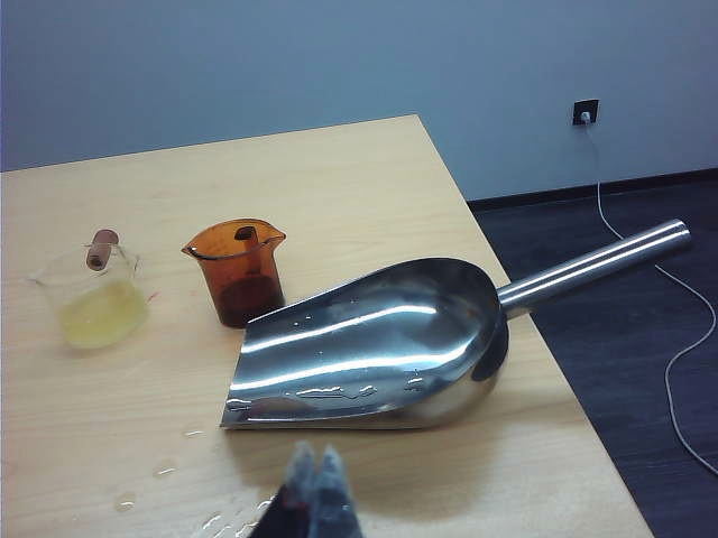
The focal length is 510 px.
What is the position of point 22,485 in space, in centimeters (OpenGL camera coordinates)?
(-18.5, -11.8, -27.4)

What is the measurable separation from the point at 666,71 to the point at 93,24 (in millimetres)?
1961

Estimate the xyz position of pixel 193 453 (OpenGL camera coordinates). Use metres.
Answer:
(-0.094, -0.102, -0.280)

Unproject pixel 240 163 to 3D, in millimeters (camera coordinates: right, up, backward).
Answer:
(-166, 139, -680)

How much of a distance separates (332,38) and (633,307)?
126.1 centimetres

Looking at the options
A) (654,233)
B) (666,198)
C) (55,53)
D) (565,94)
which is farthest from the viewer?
(666,198)

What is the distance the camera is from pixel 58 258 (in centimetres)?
48.9

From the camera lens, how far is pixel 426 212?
494 mm

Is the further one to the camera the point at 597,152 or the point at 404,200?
the point at 597,152

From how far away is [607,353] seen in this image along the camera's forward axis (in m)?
1.394

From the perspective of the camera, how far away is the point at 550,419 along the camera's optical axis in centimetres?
27.4

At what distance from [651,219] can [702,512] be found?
121.5cm

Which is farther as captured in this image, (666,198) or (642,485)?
(666,198)

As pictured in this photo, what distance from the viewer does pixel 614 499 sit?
0.232 metres

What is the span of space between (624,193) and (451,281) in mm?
2114

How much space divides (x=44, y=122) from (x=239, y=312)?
5.598ft

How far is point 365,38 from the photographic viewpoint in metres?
1.673

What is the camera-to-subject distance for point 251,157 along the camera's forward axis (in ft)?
2.274

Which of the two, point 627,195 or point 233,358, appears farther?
point 627,195

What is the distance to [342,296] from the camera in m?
0.328

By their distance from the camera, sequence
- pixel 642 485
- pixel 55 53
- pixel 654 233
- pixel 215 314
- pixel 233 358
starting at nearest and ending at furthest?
pixel 654 233 < pixel 233 358 < pixel 215 314 < pixel 642 485 < pixel 55 53

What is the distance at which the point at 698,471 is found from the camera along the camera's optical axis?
1075 mm

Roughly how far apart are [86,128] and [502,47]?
4.669 feet
